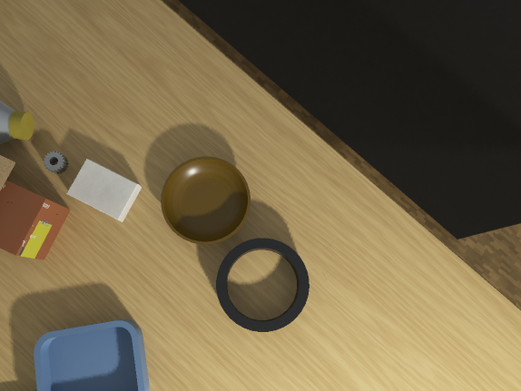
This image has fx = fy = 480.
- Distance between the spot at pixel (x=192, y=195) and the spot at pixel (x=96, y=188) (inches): 4 inches
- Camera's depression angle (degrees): 78°
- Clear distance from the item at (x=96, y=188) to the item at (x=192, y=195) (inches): 1 inch
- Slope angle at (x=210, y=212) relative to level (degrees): 0°
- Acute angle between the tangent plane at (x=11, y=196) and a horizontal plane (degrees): 0°
